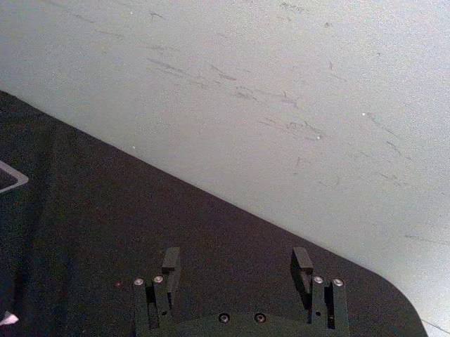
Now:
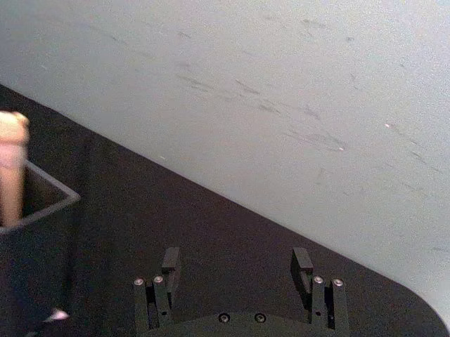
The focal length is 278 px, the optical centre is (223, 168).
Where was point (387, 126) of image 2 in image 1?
[363, 114]
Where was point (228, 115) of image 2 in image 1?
[203, 102]
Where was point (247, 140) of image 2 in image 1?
[223, 128]
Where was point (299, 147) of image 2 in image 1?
[277, 135]
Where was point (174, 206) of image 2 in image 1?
[146, 198]
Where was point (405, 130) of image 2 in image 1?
[380, 119]
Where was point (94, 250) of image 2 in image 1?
[56, 246]
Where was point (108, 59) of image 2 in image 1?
[72, 39]
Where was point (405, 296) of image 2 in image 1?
[377, 283]
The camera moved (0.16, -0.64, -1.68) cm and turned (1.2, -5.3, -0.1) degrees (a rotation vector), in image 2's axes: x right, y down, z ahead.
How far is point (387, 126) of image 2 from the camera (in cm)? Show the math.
Match in image 1: (363, 114)
Lens distortion: small
Corrected for the turn = (363, 114) rotated by (-1.2, 5.3, 0.1) degrees = (396, 118)
Disparity in x = 396 - 387 = 9 px, too small to triangulate
Estimated depth ≈ 35.3 cm
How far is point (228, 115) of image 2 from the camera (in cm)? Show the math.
Match in image 1: (203, 102)
Lens distortion: small
Corrected for the turn = (203, 102) rotated by (-1.2, 5.3, 0.1) degrees = (229, 108)
Disparity in y = 108 - 115 = -7 px, too small to triangulate
Estimated depth ≈ 42.6 cm
